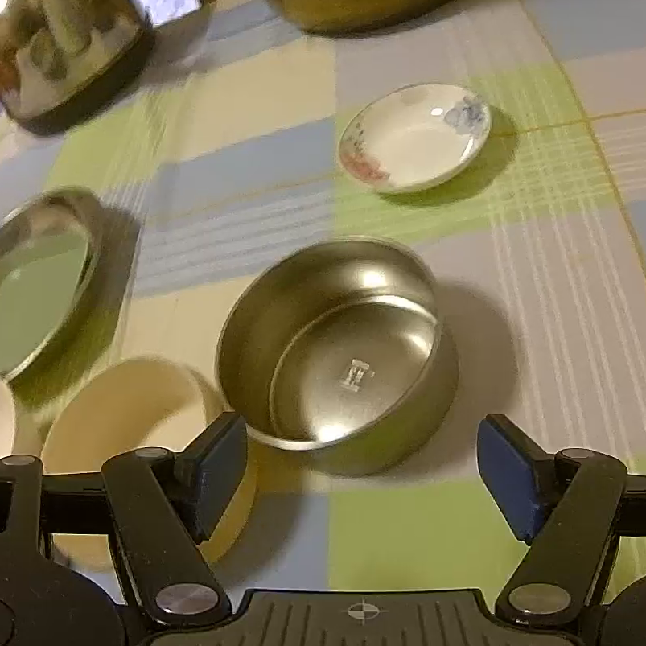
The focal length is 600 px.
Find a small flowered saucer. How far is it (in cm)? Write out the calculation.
Location: (417, 136)
Edge pixels: (349, 174), (485, 102)
Span in pixels = √((485 − 349)² + (174 − 102)²) = 154 px
True span ≈ 10.2 cm
Depth = focal length × true span / span in pixels = 600 × 10.2 / 154 = 39.7 cm
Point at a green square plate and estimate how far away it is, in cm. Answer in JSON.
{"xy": [30, 309], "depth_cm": 45.2}
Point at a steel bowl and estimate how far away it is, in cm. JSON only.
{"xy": [340, 353], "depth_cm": 32.3}
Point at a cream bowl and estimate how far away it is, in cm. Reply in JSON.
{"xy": [139, 409], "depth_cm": 32.7}
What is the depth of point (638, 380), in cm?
25.5
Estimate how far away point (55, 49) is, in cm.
57.9
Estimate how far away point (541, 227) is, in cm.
32.7
